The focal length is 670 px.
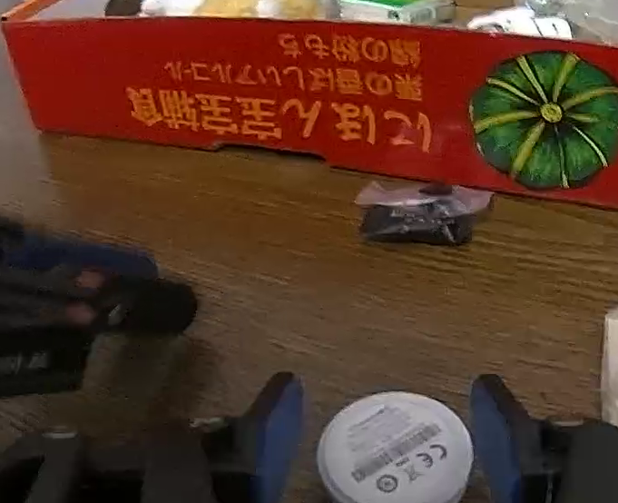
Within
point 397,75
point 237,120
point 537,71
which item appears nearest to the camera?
point 537,71

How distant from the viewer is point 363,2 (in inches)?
14.97

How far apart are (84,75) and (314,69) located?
5.14 inches

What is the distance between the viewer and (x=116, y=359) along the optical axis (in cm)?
22.2

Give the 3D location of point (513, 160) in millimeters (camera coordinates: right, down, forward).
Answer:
(78, -35, 249)

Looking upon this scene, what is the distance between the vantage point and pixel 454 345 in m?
0.207

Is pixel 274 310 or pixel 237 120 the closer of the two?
pixel 274 310

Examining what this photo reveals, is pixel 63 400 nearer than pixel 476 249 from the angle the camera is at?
Yes

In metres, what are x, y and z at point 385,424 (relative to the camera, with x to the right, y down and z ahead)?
(0.019, 0.045, 0.171)

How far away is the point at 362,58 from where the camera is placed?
0.248 meters

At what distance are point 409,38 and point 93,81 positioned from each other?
168 mm

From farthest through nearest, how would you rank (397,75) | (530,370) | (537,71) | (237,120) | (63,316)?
(237,120) → (397,75) → (537,71) → (530,370) → (63,316)

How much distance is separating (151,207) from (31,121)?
15.0 centimetres

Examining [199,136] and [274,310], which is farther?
[199,136]

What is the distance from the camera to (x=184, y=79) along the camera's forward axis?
0.293m

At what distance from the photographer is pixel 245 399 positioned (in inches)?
7.94

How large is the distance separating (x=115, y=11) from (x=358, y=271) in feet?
0.884

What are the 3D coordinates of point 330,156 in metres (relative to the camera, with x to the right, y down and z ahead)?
(0.009, -0.040, 0.288)

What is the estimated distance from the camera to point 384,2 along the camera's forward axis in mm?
376

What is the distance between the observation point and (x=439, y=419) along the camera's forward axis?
0.170m

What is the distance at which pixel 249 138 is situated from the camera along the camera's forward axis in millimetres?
302

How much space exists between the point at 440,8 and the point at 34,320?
0.338 m

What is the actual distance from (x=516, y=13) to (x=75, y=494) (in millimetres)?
334
